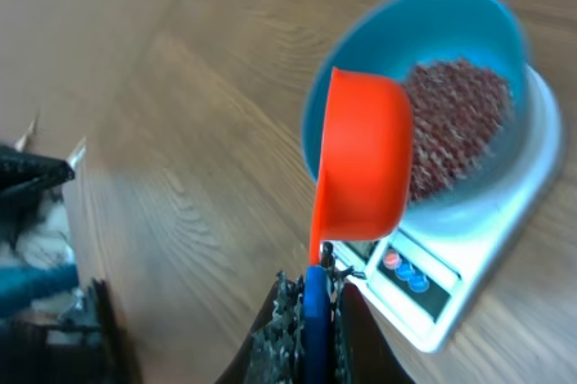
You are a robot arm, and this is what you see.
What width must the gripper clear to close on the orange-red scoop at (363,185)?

About 2.9 cm

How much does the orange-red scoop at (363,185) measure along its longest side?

About 5.5 cm

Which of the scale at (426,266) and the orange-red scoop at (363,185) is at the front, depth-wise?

The orange-red scoop

